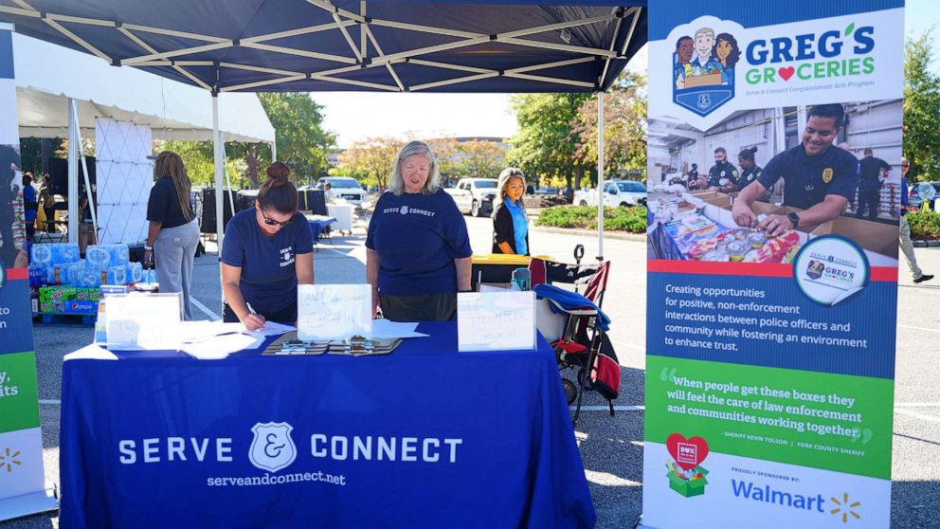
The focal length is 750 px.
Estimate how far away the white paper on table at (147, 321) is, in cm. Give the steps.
Edges: (105, 321), (181, 321)
True span ≈ 27.4 cm
Span in the image = 181 - 105 = 76 px
Distance from the camera = focal length · true span / span in the image = 750 · 27.4 / 76 = 270.4 cm
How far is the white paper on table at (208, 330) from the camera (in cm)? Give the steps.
Edges: (180, 333), (244, 329)
True span ≈ 26.4 cm
Span in the image = √((244 - 180)² + (333 - 329)²) = 64 px
Distance from the camera = focal length · true span / span in the image = 750 · 26.4 / 64 = 309.4 cm
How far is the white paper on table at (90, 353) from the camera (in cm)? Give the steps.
Edges: (63, 356), (117, 356)
True span ≈ 19.0 cm
Span in the image = 117 - 63 = 54 px
Distance from the camera = focal length · true span / span in the image = 750 · 19.0 / 54 = 263.9 cm
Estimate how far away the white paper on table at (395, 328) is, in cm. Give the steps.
Edges: (369, 335), (429, 335)
True span ≈ 24.1 cm
Span in the image = 429 - 369 = 60 px
Distance from the camera = focal length · true span / span in the image = 750 · 24.1 / 60 = 301.2 cm
